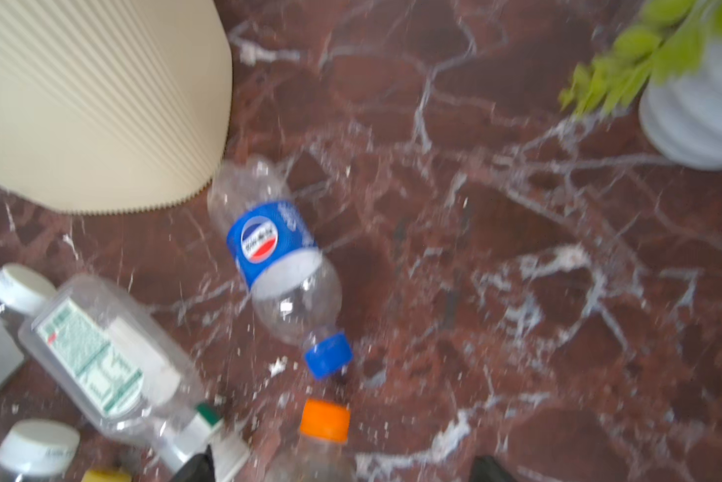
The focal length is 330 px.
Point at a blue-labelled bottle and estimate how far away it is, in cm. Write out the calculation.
Location: (289, 273)
Edges: (234, 164), (334, 372)
Span in pixels = √((334 − 234)² + (372 − 164)²) = 231 px
True span ≈ 15.2 cm
Distance from the camera = focal length × true span ÷ span in pixels = 330 × 15.2 ÷ 231 = 21.7 cm
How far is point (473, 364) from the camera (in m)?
0.242
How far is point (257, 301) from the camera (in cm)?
22.4
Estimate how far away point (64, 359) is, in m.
0.208
